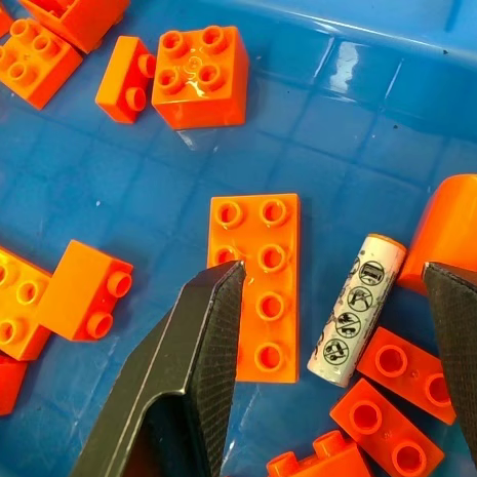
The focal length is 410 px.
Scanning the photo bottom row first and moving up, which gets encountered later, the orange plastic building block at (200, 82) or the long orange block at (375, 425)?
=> the orange plastic building block
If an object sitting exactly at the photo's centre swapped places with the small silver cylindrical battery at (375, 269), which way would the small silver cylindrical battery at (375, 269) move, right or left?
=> left
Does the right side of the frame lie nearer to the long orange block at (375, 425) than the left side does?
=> yes
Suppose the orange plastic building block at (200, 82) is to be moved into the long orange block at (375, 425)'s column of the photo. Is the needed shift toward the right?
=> yes
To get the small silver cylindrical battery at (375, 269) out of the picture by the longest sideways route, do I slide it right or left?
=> left
